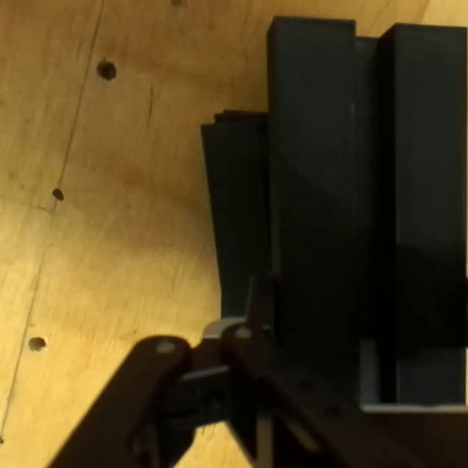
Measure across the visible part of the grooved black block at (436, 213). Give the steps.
Real size: about 2.5 cm
Opposite edges: (383, 213), (465, 213)
Apparent size = 465 - 383 = 82 px
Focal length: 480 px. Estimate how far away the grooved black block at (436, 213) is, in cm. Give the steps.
Depth = focal length * real size / apparent size = 480 * 2.5 / 82 = 14.6 cm
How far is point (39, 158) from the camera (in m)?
0.249
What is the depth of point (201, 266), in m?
0.272
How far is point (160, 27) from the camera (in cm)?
23.7
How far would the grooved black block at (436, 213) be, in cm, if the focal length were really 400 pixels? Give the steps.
Depth = focal length * real size / apparent size = 400 * 2.5 / 82 = 12.2 cm
